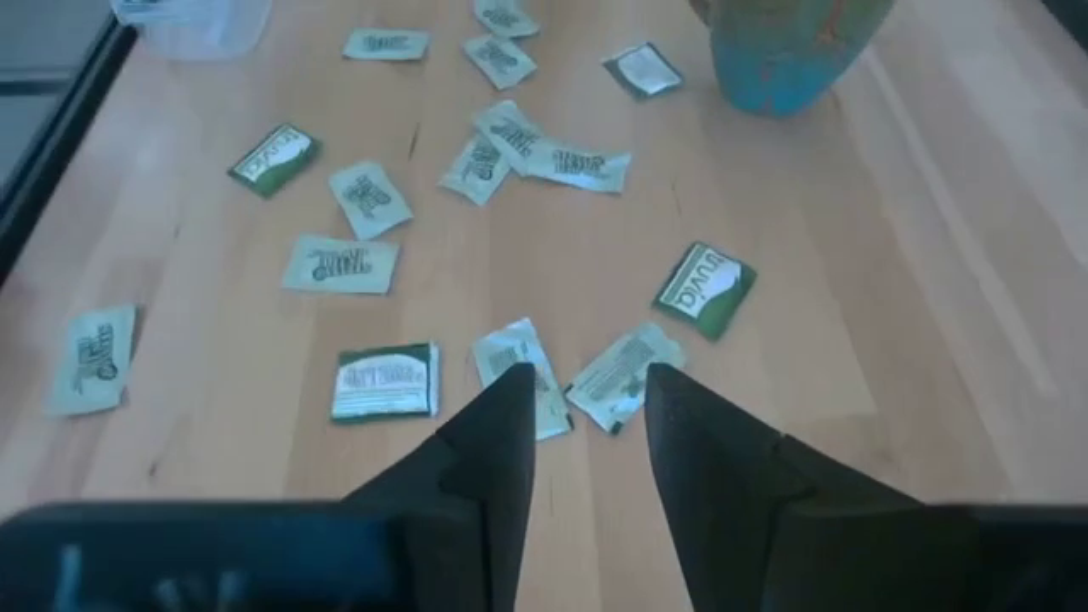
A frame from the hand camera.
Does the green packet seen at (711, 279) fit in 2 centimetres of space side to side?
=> no
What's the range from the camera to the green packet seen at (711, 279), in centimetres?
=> The depth is 30.4 centimetres.
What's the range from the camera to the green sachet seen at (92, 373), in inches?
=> Its depth is about 11.2 inches.
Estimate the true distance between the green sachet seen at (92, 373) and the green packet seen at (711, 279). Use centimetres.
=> It comes to 33.1 centimetres.
